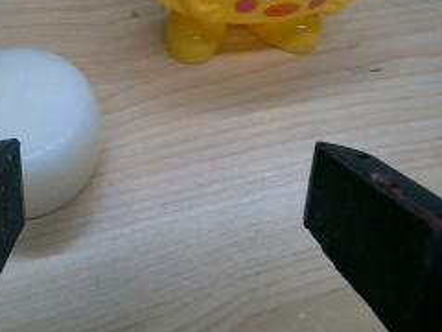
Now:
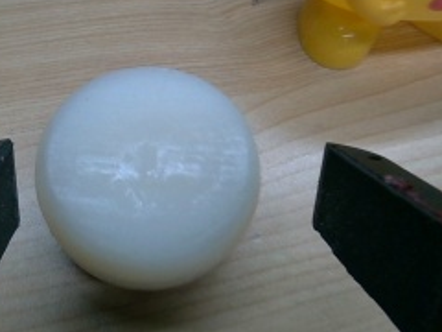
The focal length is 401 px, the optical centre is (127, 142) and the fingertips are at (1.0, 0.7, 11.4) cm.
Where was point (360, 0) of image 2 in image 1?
[188, 5]
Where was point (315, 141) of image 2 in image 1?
[169, 115]
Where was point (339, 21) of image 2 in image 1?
[189, 26]
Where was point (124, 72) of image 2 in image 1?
out of view
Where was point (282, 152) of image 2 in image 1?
[140, 123]
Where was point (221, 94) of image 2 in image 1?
[76, 69]
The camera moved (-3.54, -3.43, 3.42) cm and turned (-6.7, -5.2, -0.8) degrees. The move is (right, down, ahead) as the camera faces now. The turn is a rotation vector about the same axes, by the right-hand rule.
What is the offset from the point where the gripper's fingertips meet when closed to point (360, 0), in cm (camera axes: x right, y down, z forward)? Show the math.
In image 1: (188, 5)
Lens distortion: small
Without the rotation = (188, 5) rotated by (6.7, 5.2, 0.8) degrees = (232, -52)
Disparity in x = 232 - 360 = -128 px
Pixels from centre = 232 - 127 = 105 px
Depth = (focal length * move right - pixels from centre * move ahead) / disparity = (401 * (-3.54) - 105 * 3.42) / (-128) = (-1419.54 - 359.1) / (-128) = -1778.64 / (-128) = 13.9 cm
Right of the camera = (x - centre x) * depth / focal length = (360 - 127) * 13.9 / 401 = 8.1 cm
Down from the camera = (y - centre y) * depth / focal length = (0 - 142) * 13.9 / 401 = -4.9 cm
From the fingertips = (right, down, depth) - fingertips = (8.1, -4.9, 13.9) - (1.0, 0.7, 11.4) = (7.1, -5.6, 2.5) cm
Would closing now pinch that exact spot? no
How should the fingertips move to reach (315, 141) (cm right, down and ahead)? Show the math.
In image 1: (169, 115)
Lens distortion: small
Without the rotation = (169, 115) rotated by (6.7, 5.2, 0.8) degrees = (208, 67)
Disparity in x = 208 - 315 = -107 px
Pixels from centre = 208 - 127 = 81 px
Depth = (focal length * move right - pixels from centre * move ahead) / disparity = (401 * (-3.54) - 81 * 3.42) / (-107) = (-1419.54 - 277.02) / (-107) = -1696.56 / (-107) = 15.9 cm
Right of the camera = (x - centre x) * depth / focal length = (315 - 127) * 15.9 / 401 = 7.5 cm
Down from the camera = (y - centre y) * depth / focal length = (141 - 142) * 15.9 / 401 = 0.0 cm
From the fingertips = (right, down, depth) - fingertips = (7.5, 0.0, 15.9) - (1.0, 0.7, 11.4) = (6.5, -0.7, 4.5) cm
Would closing now pinch that exact spot? no
